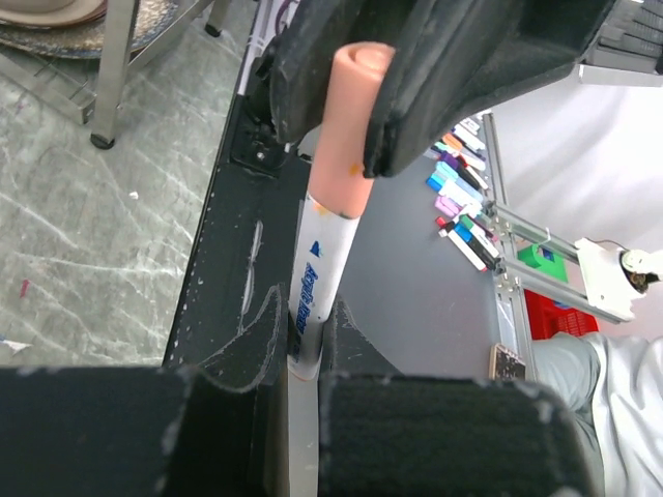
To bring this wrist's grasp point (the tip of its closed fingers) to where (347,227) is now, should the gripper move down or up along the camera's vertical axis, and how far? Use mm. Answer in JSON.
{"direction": "up", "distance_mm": 23}

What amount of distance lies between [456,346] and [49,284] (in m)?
0.515

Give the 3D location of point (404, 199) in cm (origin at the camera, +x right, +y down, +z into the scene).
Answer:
(12.2, -8.5, 66.6)

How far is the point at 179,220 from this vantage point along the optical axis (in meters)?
0.452

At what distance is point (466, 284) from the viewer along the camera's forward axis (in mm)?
670

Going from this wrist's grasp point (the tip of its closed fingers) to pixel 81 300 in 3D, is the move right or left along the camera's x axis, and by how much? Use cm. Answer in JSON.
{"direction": "left", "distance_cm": 22.4}

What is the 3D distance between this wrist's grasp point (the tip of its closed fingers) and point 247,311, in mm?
315

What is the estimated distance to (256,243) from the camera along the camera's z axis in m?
0.487

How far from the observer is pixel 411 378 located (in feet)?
0.110

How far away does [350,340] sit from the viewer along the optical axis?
0.095 m

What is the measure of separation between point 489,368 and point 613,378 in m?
0.469

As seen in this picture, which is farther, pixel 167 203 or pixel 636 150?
pixel 636 150

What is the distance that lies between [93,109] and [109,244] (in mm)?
147

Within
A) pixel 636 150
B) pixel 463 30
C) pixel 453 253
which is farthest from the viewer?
pixel 636 150

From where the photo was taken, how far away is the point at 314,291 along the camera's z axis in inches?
4.26

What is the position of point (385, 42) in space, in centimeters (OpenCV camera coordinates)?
(1.0, -3.6, 6.9)

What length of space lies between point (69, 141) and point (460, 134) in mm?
678

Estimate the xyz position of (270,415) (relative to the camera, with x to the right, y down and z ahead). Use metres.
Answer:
(-0.008, 0.022, 0.053)

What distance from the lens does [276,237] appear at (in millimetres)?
505

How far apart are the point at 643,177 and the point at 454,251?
36.61 inches

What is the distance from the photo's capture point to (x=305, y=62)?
56 mm

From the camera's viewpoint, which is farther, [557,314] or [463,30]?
[557,314]

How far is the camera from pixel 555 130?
106.4cm

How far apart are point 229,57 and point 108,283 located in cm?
37.7

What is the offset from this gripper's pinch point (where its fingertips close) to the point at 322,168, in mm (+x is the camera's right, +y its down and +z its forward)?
(5, -33, -73)

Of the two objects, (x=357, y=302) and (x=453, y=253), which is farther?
(x=453, y=253)

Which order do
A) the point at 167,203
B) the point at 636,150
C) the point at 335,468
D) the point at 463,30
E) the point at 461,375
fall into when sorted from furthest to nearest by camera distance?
the point at 636,150 → the point at 461,375 → the point at 167,203 → the point at 463,30 → the point at 335,468
